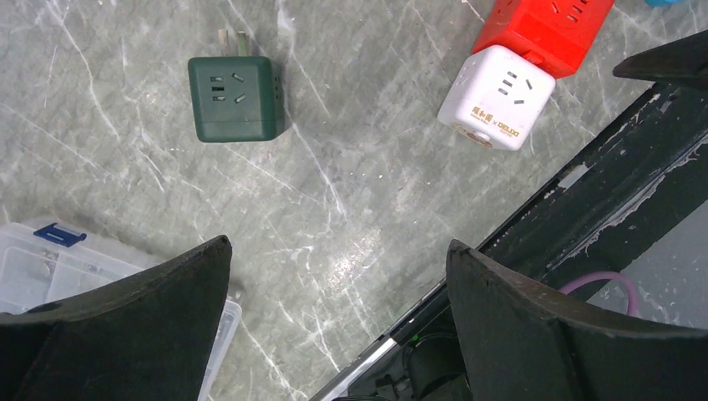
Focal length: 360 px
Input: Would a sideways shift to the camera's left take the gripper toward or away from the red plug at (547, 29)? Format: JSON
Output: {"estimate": "away from"}
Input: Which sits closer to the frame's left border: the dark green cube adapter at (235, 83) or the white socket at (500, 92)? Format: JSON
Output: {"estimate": "the dark green cube adapter"}
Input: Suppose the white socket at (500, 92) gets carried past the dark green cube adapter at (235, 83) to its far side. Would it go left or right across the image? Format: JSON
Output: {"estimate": "left"}
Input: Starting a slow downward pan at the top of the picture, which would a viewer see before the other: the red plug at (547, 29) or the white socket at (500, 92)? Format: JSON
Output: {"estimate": "the red plug"}
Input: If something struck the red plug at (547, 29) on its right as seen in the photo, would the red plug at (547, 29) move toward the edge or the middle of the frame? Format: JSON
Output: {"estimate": "the middle"}
